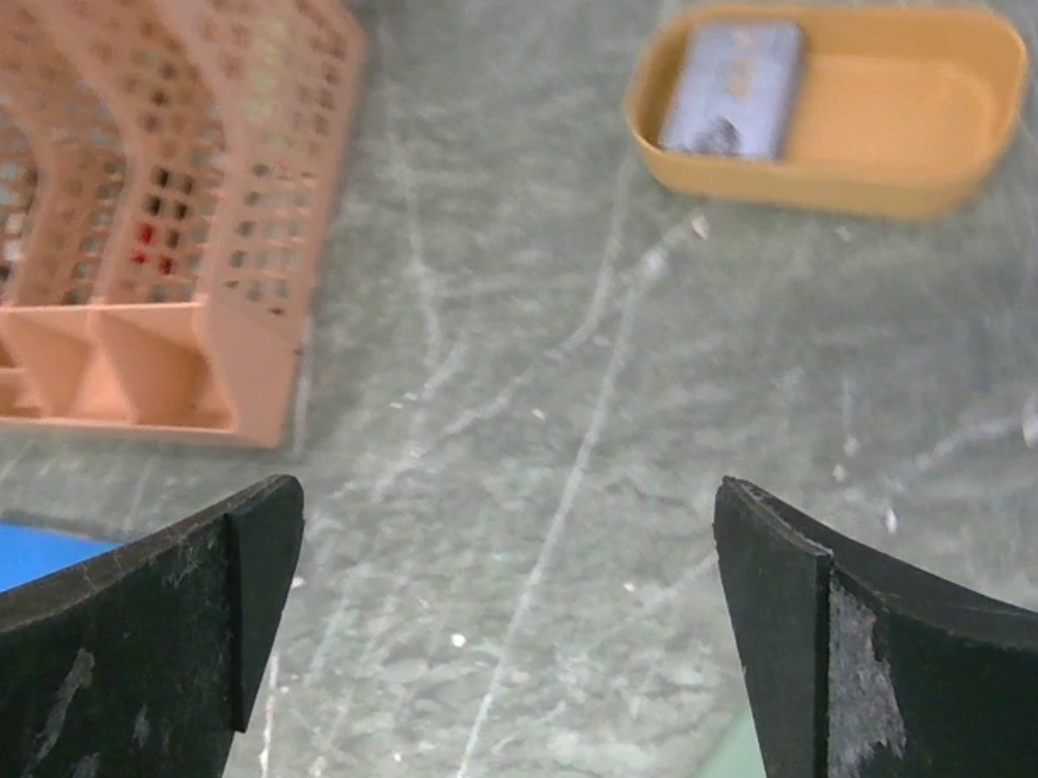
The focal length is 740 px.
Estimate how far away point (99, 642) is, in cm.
8.0
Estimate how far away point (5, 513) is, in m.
0.538
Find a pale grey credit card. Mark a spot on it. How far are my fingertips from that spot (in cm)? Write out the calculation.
Where the fingertips would meet: at (506, 497), depth ≈ 14.9 cm
Pale grey credit card: at (729, 114), depth ≈ 39.9 cm
Forward = object depth − fingertip depth = 39.9 − 14.9 = 25.0 cm
Right of the fingertips ≈ 11.2 cm
Down from the fingertips ≈ -17.6 cm
Distance = √(forward² + right² + down²) = √(25.0² + 11.2² + (-17.6)²) = 32.6 cm
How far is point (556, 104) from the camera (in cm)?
48.2
